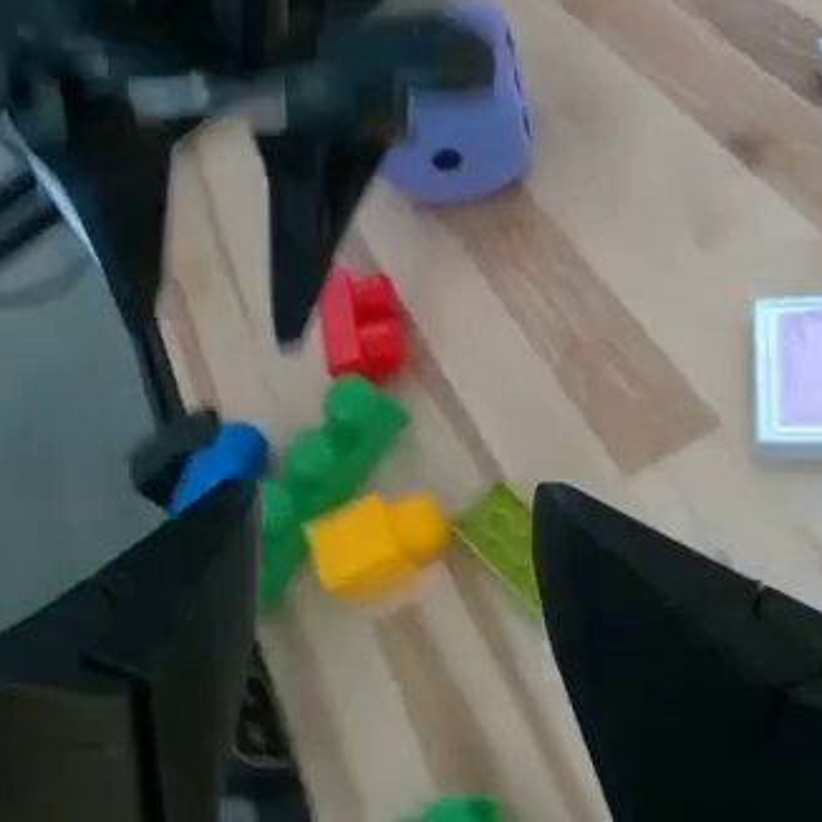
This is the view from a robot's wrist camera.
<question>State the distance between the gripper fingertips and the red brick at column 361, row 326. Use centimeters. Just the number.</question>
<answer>32</answer>
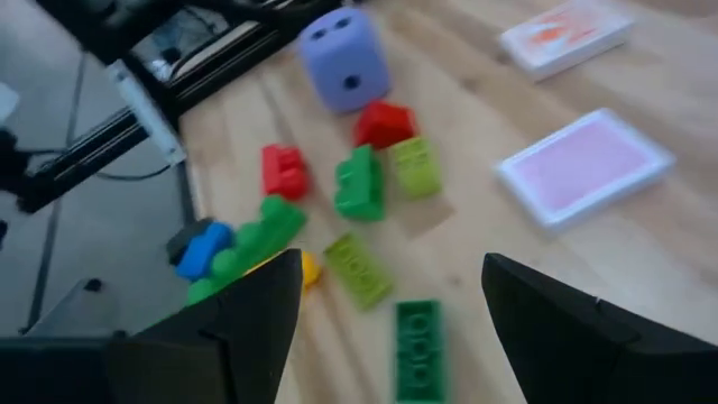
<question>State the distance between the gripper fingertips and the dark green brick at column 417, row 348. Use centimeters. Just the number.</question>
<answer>15</answer>
